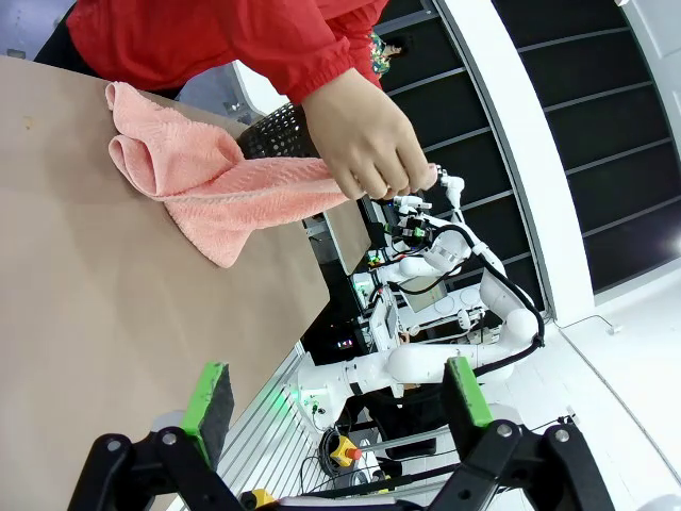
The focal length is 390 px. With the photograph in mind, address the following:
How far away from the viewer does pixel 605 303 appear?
420.1 centimetres

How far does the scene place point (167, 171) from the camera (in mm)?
552

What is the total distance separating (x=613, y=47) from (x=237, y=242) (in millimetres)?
5284

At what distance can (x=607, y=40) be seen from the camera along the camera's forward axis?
135.54 inches

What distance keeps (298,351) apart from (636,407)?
3028 mm

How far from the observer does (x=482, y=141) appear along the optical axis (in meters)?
4.377

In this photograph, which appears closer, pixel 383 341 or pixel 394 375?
pixel 394 375

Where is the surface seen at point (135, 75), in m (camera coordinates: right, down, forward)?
(-0.378, -0.344, 0.585)

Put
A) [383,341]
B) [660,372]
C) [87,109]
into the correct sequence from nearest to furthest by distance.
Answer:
[87,109] < [383,341] < [660,372]

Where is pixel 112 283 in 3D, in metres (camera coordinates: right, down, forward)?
(-0.284, 0.028, 0.423)

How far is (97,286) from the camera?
0.397 m

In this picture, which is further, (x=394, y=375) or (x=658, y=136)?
(x=658, y=136)

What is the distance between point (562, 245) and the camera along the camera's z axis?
4.173 meters

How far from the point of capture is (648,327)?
324.5 centimetres

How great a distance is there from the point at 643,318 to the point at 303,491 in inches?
172.02

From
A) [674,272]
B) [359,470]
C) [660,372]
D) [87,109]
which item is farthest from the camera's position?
[674,272]

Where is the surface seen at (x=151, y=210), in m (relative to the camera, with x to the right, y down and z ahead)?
(-0.290, -0.079, 0.542)

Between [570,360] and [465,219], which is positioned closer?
[570,360]

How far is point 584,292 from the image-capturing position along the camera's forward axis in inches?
166.40

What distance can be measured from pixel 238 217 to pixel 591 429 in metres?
3.288

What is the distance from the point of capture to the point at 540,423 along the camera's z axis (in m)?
2.961

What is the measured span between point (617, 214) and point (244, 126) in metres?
4.820

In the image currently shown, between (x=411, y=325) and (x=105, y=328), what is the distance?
285.9cm
